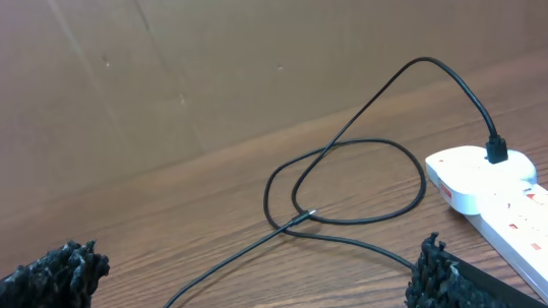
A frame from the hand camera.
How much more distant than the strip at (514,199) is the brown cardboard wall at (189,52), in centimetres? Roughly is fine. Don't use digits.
Twenty-eight centimetres.
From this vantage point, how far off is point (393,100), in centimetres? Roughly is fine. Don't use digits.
Fifty-eight centimetres.
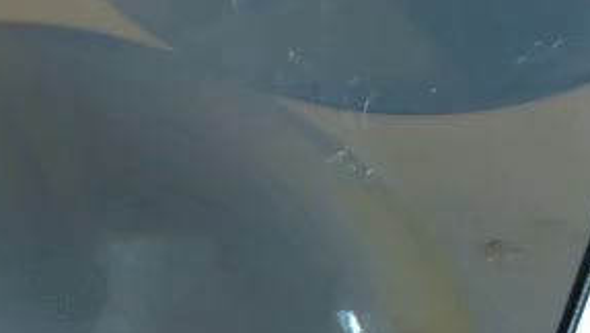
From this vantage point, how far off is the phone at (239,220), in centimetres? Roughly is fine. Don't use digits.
Seven centimetres.
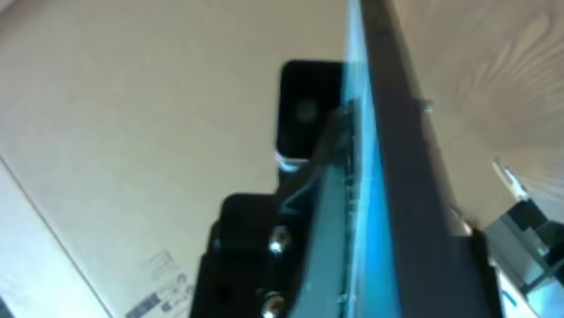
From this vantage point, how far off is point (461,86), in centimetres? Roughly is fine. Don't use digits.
Sixty-nine centimetres.
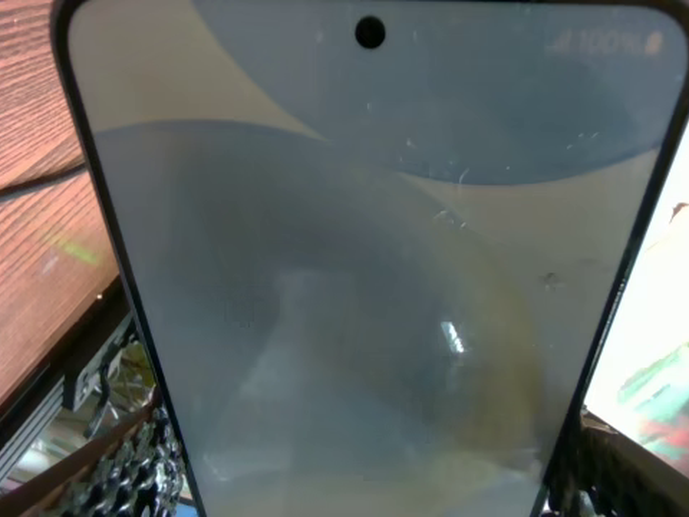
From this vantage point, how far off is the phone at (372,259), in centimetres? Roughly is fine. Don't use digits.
Seven centimetres.
